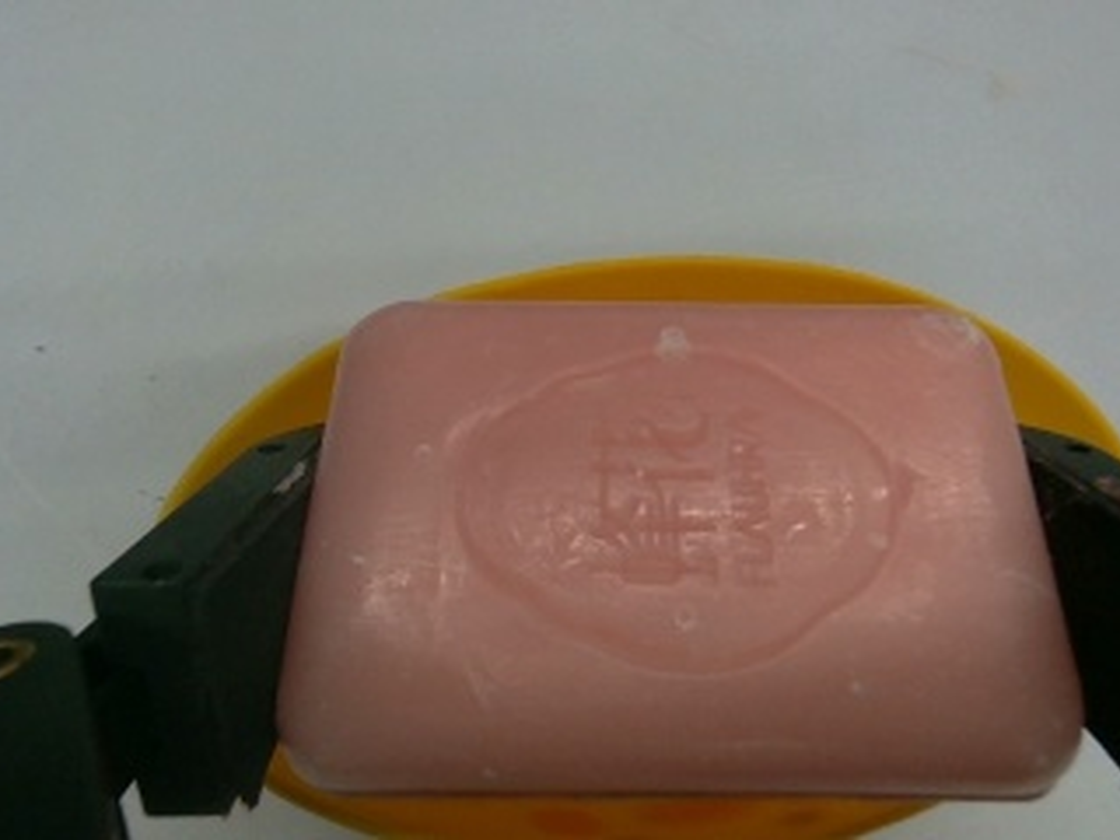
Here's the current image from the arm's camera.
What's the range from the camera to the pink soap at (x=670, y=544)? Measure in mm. 72 millimeters
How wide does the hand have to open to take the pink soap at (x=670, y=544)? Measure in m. 0.048 meters
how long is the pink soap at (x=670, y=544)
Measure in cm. 7.4 centimeters
